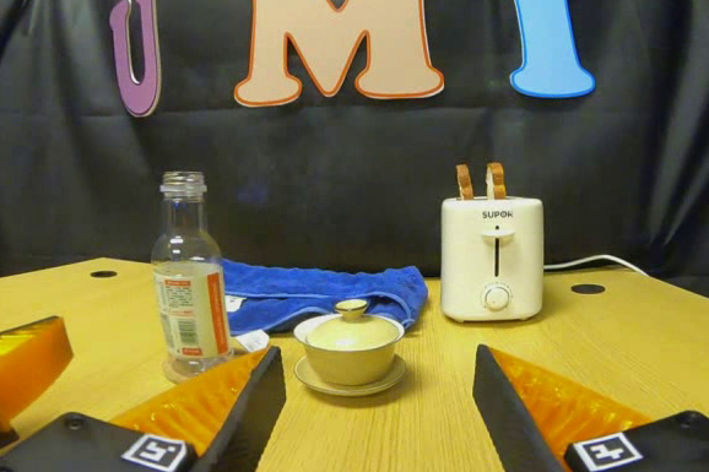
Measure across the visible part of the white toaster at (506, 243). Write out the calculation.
Actual size ≈ 12.6 cm
Opposite edges: (440, 243), (544, 243)
Apparent size = 544 − 440 = 104 px
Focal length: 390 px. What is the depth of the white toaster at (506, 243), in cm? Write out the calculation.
Distance = focal length × actual size ÷ apparent size = 390 × 12.6 ÷ 104 = 47.2 cm
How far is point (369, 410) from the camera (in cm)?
26.5
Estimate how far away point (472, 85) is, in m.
0.649
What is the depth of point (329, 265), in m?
0.708
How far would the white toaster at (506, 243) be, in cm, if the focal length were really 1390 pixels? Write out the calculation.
Distance = focal length × actual size ÷ apparent size = 1390 × 12.6 ÷ 104 = 168.4 cm
